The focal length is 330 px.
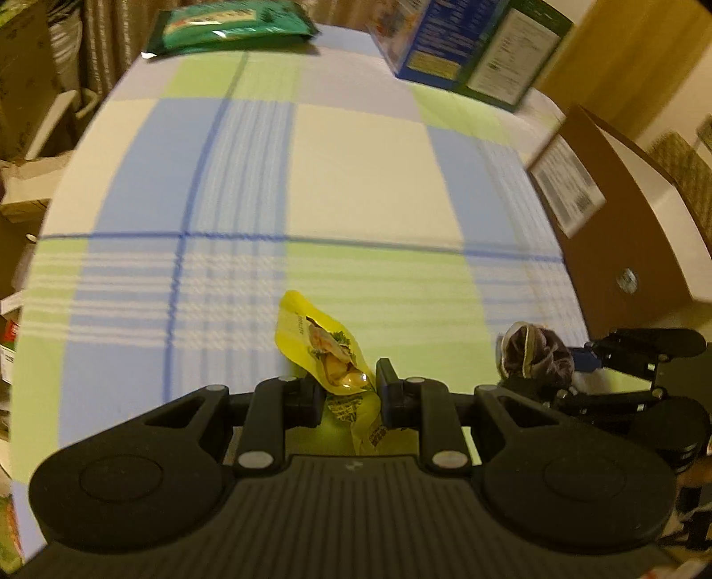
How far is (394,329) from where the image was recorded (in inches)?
8.53

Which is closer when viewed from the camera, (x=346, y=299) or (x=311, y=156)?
(x=346, y=299)

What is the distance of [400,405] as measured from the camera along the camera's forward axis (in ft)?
0.321

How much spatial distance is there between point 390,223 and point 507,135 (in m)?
0.289

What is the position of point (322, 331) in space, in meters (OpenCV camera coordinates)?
(-0.013, 0.018, 0.135)

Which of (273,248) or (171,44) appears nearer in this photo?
(273,248)

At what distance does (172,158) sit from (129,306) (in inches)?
5.18

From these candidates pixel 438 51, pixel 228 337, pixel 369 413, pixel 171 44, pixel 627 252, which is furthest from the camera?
pixel 438 51

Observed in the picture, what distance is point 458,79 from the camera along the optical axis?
39.2 cm

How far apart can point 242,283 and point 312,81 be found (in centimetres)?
26.9

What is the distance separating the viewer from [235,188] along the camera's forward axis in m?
0.233

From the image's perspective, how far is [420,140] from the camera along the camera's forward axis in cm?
32.6

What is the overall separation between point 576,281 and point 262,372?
0.308 m

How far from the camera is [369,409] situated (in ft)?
0.435

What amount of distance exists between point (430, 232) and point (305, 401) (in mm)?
202

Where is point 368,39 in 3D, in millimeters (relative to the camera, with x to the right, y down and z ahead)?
(22, -414, 440)

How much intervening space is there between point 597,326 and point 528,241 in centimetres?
11.2

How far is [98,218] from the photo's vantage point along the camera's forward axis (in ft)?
0.618

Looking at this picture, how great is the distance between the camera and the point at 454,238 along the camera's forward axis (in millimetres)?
272

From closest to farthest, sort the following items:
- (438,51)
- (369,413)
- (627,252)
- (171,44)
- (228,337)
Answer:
(369,413) → (228,337) → (627,252) → (171,44) → (438,51)

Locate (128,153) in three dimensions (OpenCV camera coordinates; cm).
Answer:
(-19.4, -11.5, 21.9)

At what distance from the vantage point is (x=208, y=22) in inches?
11.08

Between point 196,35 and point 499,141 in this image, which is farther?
point 499,141
